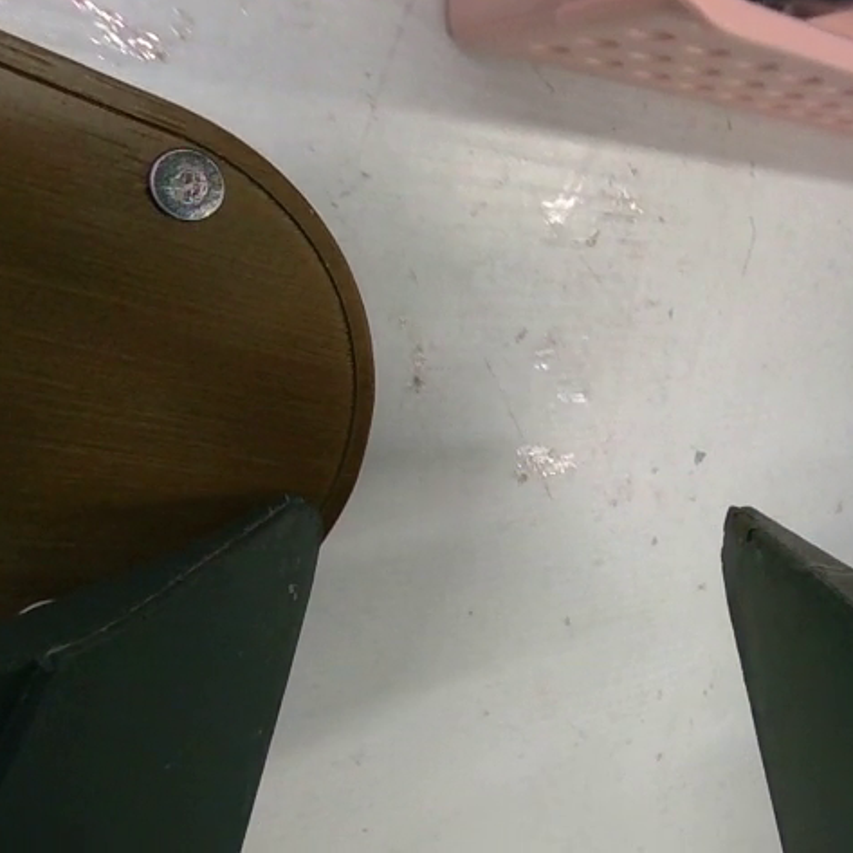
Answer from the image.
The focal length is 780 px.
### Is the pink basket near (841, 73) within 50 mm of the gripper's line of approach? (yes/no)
no

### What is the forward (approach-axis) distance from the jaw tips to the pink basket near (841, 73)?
about 5.7 cm

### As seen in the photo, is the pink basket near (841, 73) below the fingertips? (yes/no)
no

